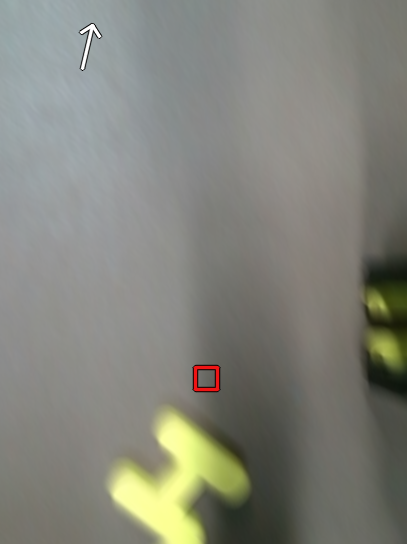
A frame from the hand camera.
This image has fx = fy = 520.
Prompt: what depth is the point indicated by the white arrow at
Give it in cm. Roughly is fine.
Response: 15 cm.

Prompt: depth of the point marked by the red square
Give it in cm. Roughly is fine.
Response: 16 cm.

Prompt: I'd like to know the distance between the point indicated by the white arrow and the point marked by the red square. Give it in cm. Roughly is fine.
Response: 11 cm.

